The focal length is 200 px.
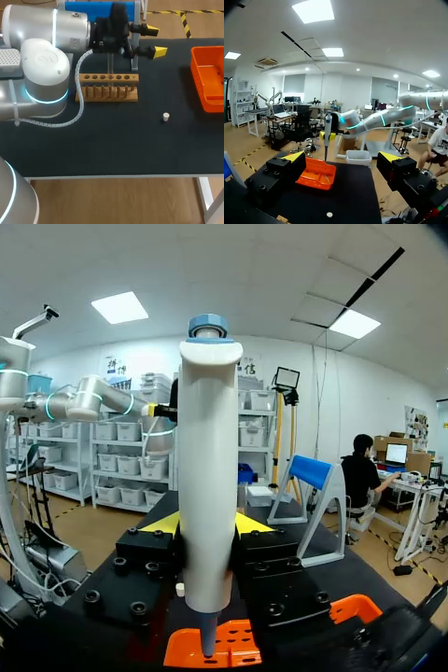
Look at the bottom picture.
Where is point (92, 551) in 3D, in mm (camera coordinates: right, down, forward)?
(-1170, 964, 1322)

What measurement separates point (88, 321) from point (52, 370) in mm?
1681

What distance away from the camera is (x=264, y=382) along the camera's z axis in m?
2.708

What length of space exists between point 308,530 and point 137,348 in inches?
127.65

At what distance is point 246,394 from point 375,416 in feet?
8.438

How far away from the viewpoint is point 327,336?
2.344m

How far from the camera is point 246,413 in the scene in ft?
7.202

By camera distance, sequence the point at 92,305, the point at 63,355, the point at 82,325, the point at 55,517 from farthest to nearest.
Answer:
the point at 63,355 > the point at 82,325 > the point at 55,517 > the point at 92,305

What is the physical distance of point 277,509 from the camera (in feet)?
2.763

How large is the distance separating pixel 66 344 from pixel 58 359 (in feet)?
1.836

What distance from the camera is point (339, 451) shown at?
9.197 ft

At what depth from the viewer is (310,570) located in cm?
39.4

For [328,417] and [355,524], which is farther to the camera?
[328,417]

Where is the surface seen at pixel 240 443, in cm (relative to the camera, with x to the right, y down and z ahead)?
(18.6, -5.9, 223.9)

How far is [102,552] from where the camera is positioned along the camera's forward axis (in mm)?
1343

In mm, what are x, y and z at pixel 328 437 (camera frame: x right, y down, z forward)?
(1656, -156, 2786)

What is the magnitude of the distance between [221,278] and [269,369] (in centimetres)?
153.9

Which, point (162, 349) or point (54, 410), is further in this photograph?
point (162, 349)

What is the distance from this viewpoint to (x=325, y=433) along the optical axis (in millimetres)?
2780

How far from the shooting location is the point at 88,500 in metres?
2.424

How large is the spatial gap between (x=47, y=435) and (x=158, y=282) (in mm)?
2777

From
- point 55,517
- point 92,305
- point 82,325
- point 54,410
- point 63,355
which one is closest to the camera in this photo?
point 54,410
